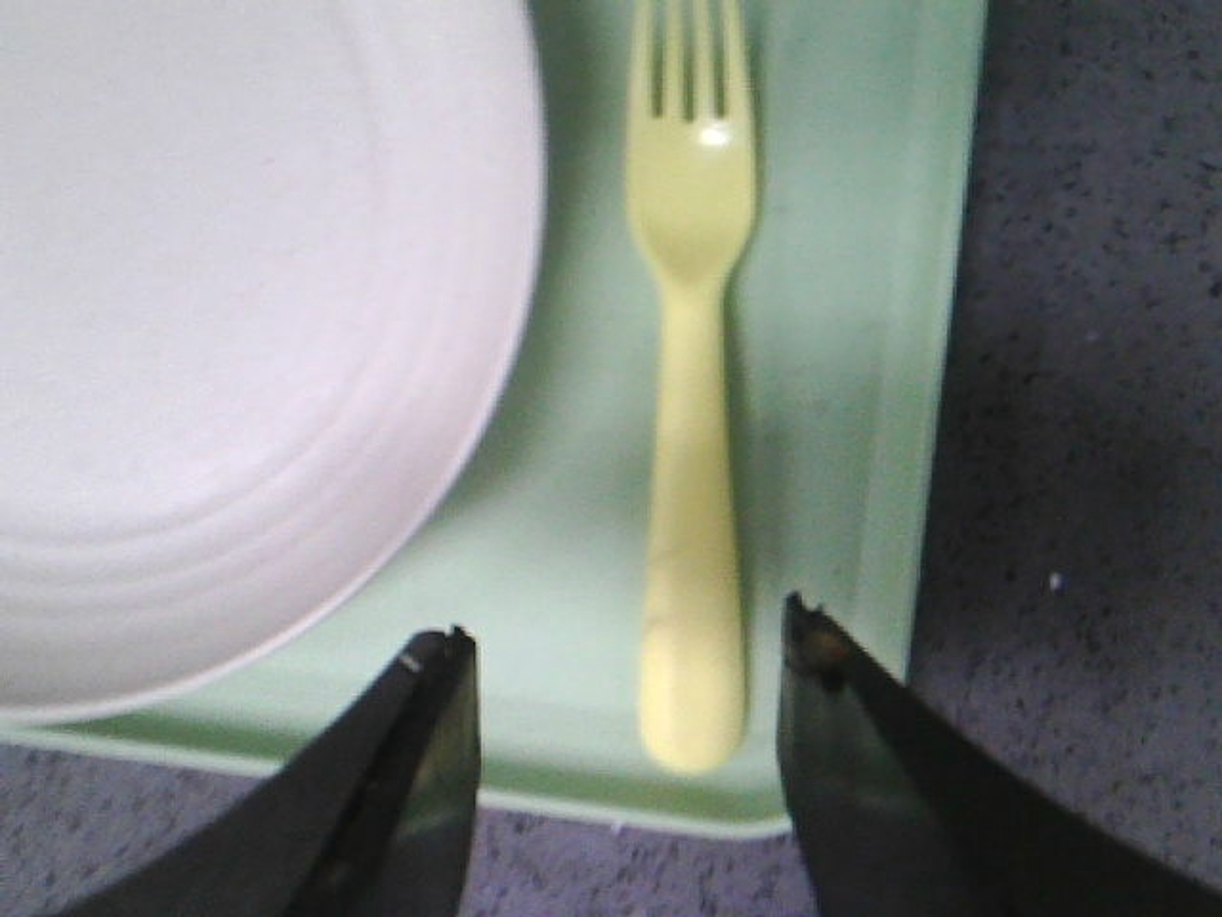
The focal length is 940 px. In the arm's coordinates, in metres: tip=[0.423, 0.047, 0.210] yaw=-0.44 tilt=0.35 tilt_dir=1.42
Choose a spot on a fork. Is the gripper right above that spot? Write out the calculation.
Fork: at (690, 86)
Spot straight below the gripper: (666, 572)
Offset right in the picture ≈ 0.006 m
Offset up in the picture ≈ 0.101 m
Picture right, in the arm's axes = (cos(yaw), sin(yaw)) = (cos(-0.44), sin(-0.44)) = (0.905, -0.426)
Picture up, in the arm's axes = (-sin(yaw), cos(yaw)) = (0.426, 0.905)
Move = offset right × picture right + offset up × picture up = 0.006 × (0.905, -0.426) + 0.101 × (0.426, 0.905) = (0.048, 0.089) m
New position = tip + move = (0.423, 0.047) + (0.048, 0.089) = (0.471, 0.136) m
Length of the move = √(0.048² + 0.089²) = 0.101 m
Lined up (within 0.02 m)? 0.101 ≥ 0.02, so no
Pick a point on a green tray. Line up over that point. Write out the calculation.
Green tray: at (527, 558)
Spot straight below the gripper: (666, 572)
Offset right in the picture ≈ -0.032 m
Offset up in the picture ≈ 0.002 m
Picture right, in the arm's axes = (cos(yaw), sin(yaw)) = (cos(-0.44), sin(-0.44)) = (0.905, -0.426)
Picture up, in the arm's axes = (-sin(yaw), cos(yaw)) = (0.426, 0.905)
Move = offset right × picture right + offset up × picture up = -0.032 × (0.905, -0.426) + 0.002 × (0.426, 0.905) = (-0.028, 0.015) m
New position = tip + move = (0.423, 0.047) + (-0.028, 0.015) = (0.395, 0.062) m
Length of the move = √((-0.028)² + 0.015²) = 0.032 m
Lined up before the move (within 0.02 m)? 0.032 ≥ 0.02, so no
